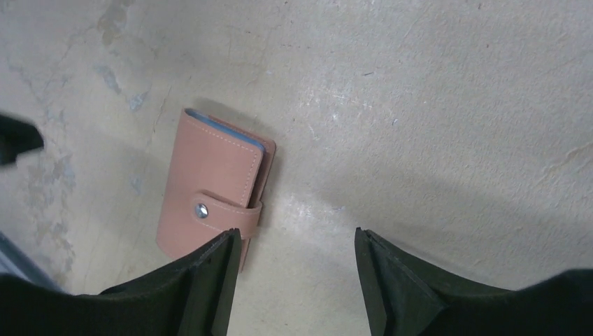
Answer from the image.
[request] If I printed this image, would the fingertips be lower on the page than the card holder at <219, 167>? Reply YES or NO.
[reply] YES
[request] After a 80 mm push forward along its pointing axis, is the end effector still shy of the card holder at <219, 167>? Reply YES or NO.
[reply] NO
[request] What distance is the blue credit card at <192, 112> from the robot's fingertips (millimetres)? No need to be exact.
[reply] 118 mm
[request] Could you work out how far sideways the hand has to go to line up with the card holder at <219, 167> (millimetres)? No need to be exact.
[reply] 49 mm to the left
